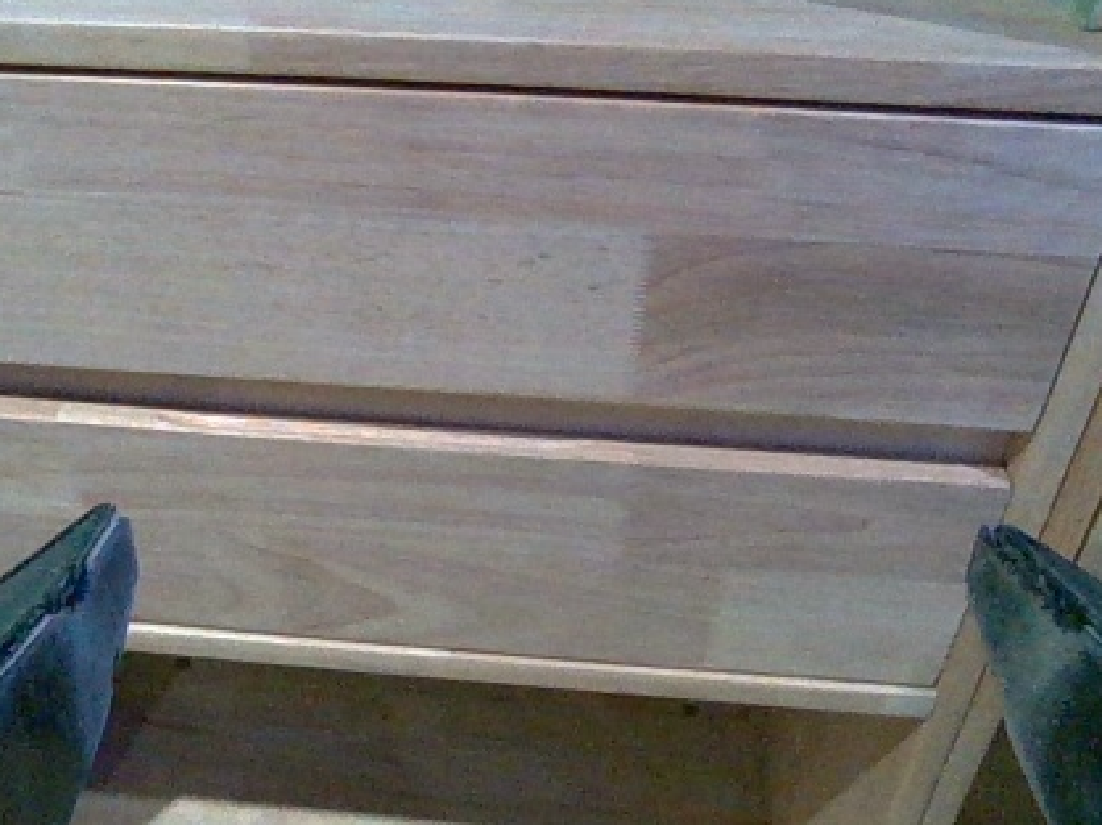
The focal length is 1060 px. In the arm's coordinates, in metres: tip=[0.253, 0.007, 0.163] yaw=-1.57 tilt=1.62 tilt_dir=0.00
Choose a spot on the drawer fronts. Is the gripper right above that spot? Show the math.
Drawer fronts: at (378, 251)
Spot straight below the gripper: (525, 823)
Offset right in the picture ≈ -0.037 m
Offset up in the picture ≈ 0.295 m
Picture right, in the arm's axes = (cos(yaw), sin(yaw)) = (cos(-1.57), sin(-1.57)) = (0.001, -1.000)
Picture up, in the arm's axes = (-sin(yaw), cos(yaw)) = (1.000, 0.001)
Move = offset right × picture right + offset up × picture up = -0.037 × (0.001, -1.000) + 0.295 × (1.000, 0.001) = (0.295, 0.037) m
New position = tip + move = (0.253, 0.007) + (0.295, 0.037) = (0.548, 0.044) m
Length of the move = √(0.295² + 0.037²) = 0.297 m
Lined up (within 0.02 m)? 0.297 ≥ 0.02, so no
